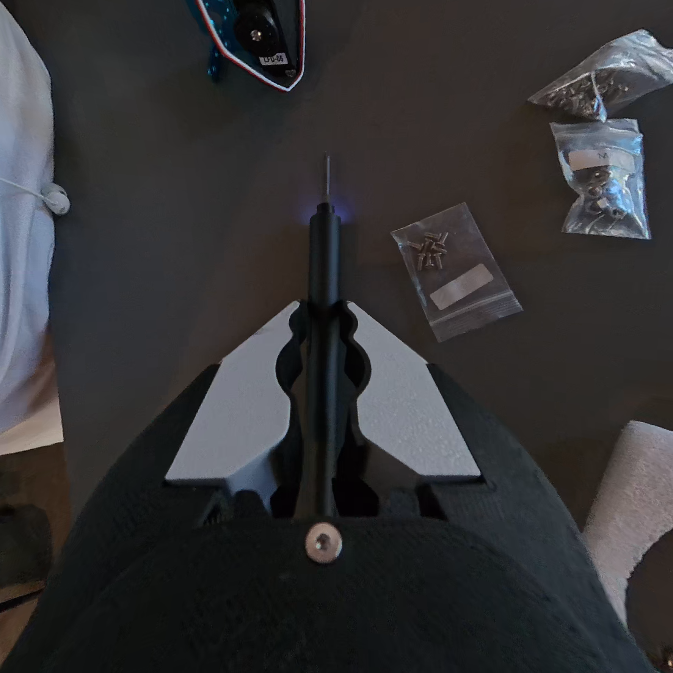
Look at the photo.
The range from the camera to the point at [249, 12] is 133 millimeters.
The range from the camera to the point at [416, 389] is 87 millimeters.
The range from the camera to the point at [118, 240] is 188 millimeters.
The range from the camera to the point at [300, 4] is 159 millimeters.
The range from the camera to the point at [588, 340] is 142 millimeters.
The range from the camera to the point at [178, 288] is 178 millimeters.
